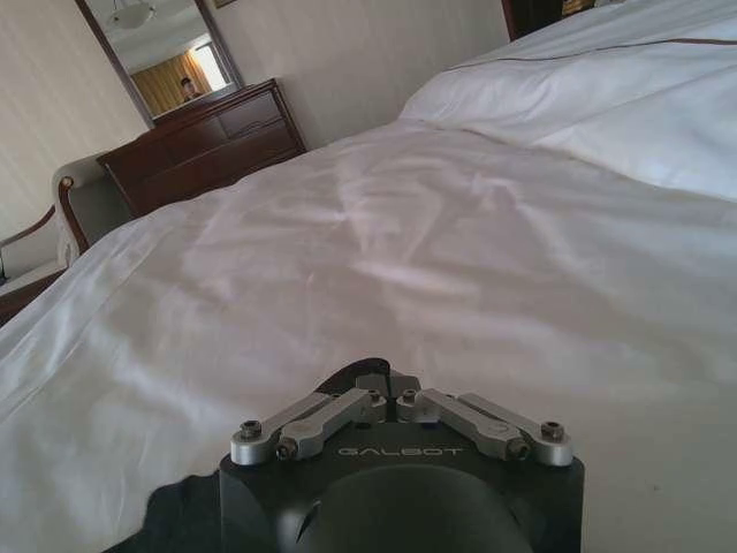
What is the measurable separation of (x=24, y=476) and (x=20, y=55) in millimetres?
3436

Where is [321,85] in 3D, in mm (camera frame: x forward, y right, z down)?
(3048, -287, -1315)

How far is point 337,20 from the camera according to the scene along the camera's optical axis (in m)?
2.91

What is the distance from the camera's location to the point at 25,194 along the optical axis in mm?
3100

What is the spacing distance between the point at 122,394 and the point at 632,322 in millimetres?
420

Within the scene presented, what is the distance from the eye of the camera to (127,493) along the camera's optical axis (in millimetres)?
306

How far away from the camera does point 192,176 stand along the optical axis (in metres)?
2.74

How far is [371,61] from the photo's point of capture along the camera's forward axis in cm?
302.3

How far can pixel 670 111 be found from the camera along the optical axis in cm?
39.4

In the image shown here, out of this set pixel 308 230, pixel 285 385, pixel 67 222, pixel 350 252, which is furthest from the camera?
pixel 67 222

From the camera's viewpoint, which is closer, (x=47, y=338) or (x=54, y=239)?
(x=47, y=338)

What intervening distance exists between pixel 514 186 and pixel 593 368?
11.26 inches

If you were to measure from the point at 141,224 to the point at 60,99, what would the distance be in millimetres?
2404

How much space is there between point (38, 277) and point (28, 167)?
2.780ft

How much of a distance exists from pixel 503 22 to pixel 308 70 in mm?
1355

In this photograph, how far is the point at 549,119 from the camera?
0.60 m

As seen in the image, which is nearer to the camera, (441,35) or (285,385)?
(285,385)

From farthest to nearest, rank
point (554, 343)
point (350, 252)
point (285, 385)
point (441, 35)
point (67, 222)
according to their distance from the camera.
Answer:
point (441, 35)
point (67, 222)
point (350, 252)
point (285, 385)
point (554, 343)

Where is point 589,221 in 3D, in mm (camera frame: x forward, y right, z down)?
(378, 189, -49)

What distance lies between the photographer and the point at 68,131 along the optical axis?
9.785 ft

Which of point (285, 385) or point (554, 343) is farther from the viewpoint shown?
point (285, 385)

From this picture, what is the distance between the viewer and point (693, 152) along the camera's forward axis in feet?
1.18

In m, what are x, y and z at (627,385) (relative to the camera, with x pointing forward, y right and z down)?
(0.227, 0.133, 0.053)
